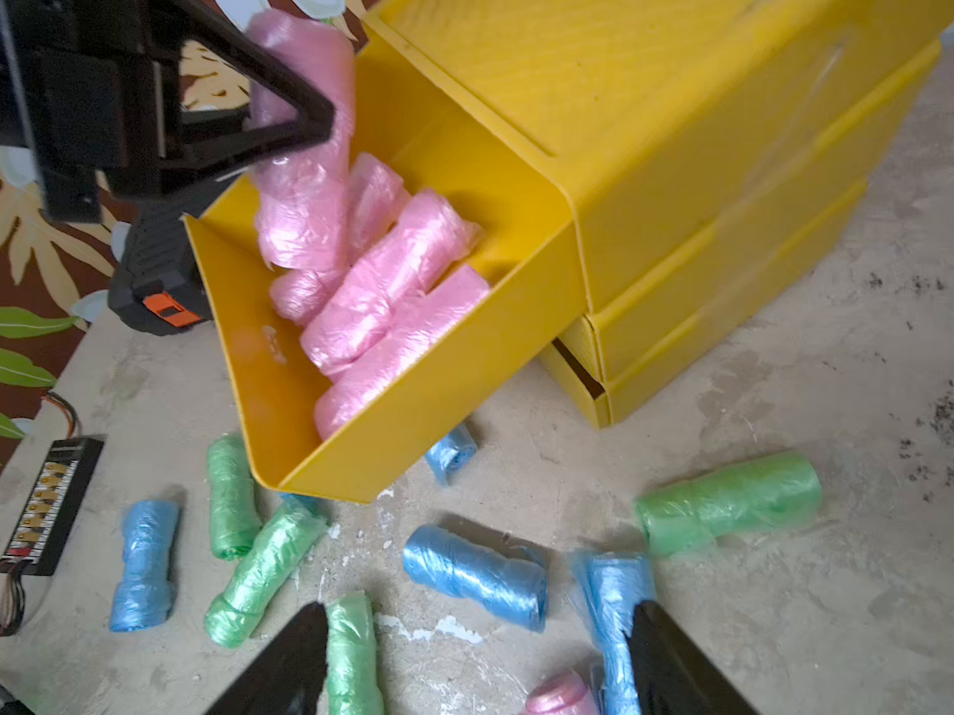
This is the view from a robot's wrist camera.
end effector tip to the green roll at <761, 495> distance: 22.8 centimeters
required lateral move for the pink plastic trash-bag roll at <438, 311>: left
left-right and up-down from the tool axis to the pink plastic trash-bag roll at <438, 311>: 1.8 centimeters to the left, 2.9 centimeters up
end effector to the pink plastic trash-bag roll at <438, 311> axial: 11.9 centimeters
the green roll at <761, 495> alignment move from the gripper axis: 16.5 centimeters to the right, 8.0 centimeters down
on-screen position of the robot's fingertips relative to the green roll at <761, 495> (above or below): below
